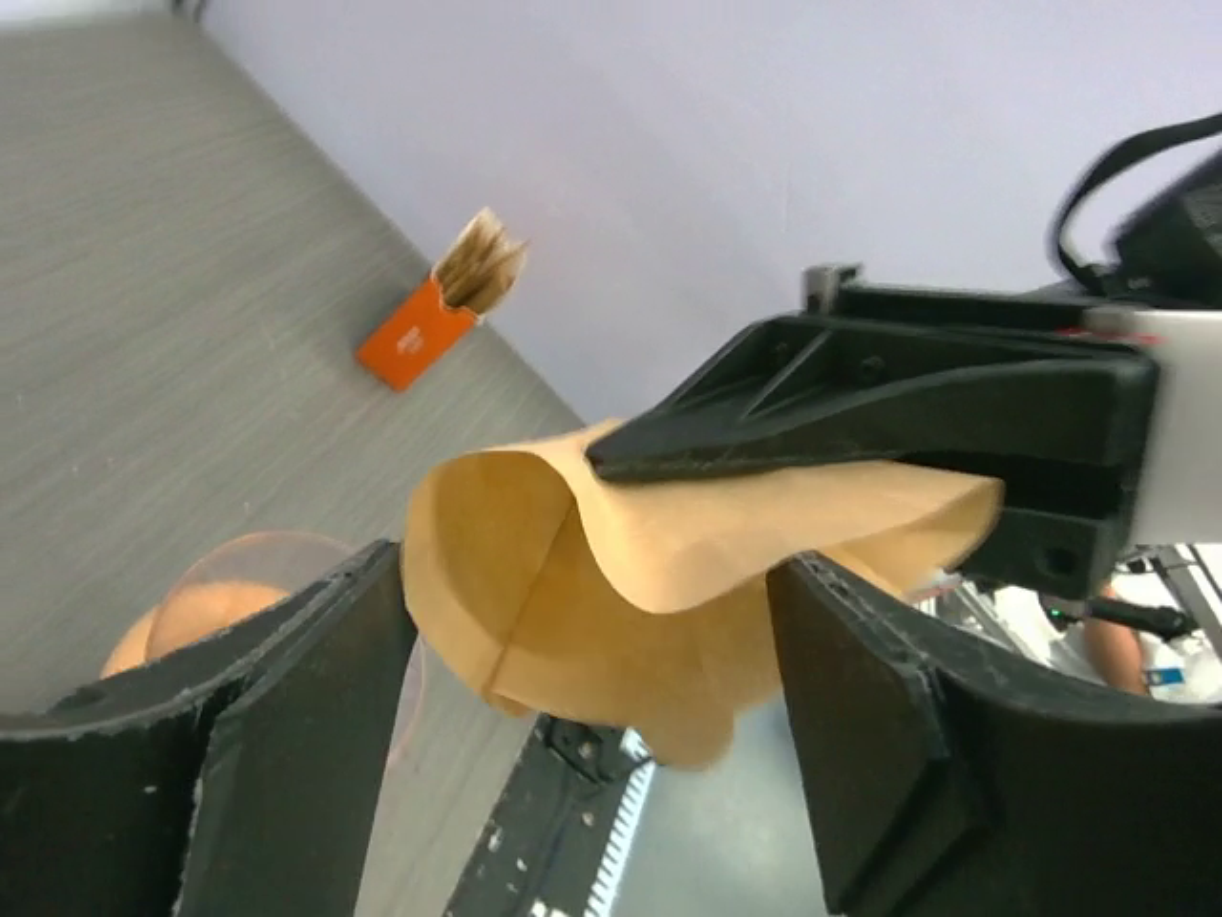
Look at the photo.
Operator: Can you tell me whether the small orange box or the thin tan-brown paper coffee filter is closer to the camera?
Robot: thin tan-brown paper coffee filter
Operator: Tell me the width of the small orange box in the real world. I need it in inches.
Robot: 2.0
